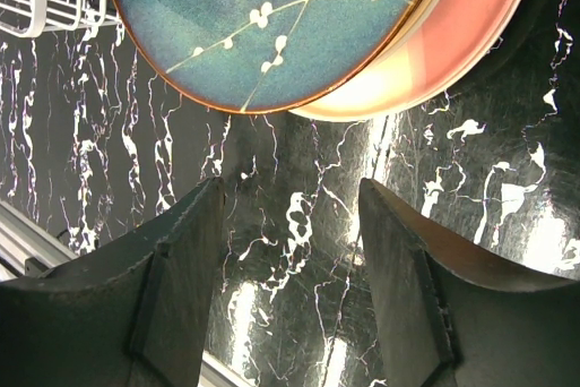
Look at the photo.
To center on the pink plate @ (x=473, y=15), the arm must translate right.
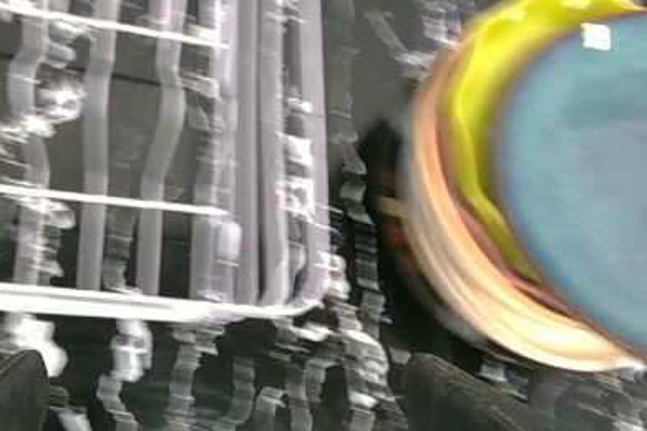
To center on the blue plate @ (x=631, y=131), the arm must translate right.
